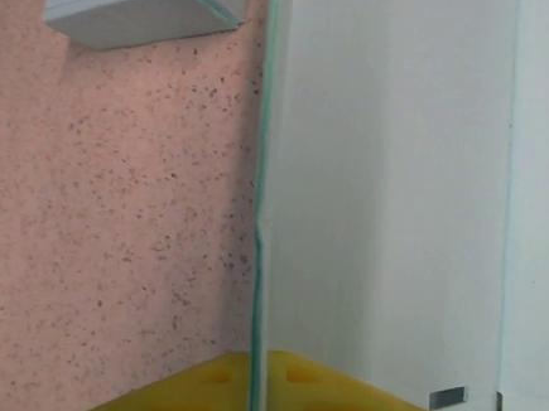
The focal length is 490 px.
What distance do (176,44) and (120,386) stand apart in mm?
175

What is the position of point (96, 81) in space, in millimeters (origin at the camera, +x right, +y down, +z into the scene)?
(-106, -74, 285)

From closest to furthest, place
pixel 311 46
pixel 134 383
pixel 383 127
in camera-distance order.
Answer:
pixel 311 46, pixel 383 127, pixel 134 383

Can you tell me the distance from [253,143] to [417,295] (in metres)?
0.102

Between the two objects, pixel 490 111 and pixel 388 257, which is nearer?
pixel 388 257

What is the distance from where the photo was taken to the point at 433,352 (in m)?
0.155

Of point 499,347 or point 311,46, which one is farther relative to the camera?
point 499,347

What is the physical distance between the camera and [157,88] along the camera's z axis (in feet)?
0.846

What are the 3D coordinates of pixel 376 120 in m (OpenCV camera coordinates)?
(0.030, -0.025, 0.145)

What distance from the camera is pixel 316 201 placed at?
12.6 cm

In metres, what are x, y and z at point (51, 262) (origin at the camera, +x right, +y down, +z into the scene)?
(-0.128, 0.033, 0.275)

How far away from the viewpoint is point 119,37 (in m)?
0.262

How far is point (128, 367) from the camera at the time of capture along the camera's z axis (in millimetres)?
232

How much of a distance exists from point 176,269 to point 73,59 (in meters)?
0.162

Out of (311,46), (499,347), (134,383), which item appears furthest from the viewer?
(134,383)

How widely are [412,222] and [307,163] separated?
1.87 inches

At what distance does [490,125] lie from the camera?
172 millimetres

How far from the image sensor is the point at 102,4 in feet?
0.753

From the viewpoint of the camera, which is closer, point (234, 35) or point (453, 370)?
point (453, 370)

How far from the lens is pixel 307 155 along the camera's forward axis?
125 mm

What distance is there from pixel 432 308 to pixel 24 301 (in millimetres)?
233

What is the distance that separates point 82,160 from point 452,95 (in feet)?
0.669

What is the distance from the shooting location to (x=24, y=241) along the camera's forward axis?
0.291m
